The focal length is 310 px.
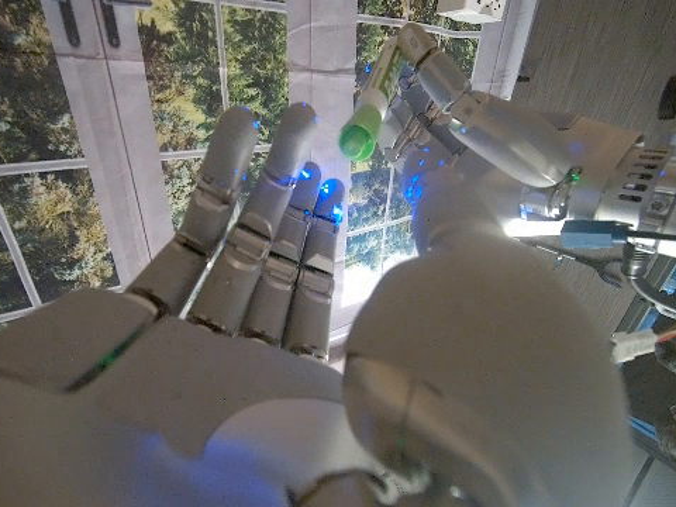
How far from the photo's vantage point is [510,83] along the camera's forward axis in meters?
0.857

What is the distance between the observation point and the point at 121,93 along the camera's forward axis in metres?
0.414

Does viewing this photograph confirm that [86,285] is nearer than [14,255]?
No

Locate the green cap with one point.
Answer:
(361, 133)

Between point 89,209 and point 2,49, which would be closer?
point 2,49

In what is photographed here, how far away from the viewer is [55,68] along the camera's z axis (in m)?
0.363

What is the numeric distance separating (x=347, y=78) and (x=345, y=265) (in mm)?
378

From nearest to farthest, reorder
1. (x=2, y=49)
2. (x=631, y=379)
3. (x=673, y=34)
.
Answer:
(x=2, y=49), (x=673, y=34), (x=631, y=379)

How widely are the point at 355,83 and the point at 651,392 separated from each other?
1757 mm

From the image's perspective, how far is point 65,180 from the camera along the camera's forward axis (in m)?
0.406

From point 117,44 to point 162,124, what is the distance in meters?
0.102

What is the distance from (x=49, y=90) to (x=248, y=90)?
0.891 feet

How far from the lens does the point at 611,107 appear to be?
1.559 m

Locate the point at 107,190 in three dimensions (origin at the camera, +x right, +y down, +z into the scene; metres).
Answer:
(-0.350, -0.088, 0.440)

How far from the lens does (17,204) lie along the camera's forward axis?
382 millimetres

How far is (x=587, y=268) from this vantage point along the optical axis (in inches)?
62.68

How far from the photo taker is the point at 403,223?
2.847 feet

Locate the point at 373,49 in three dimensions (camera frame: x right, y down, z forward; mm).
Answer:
(65, -369, 646)
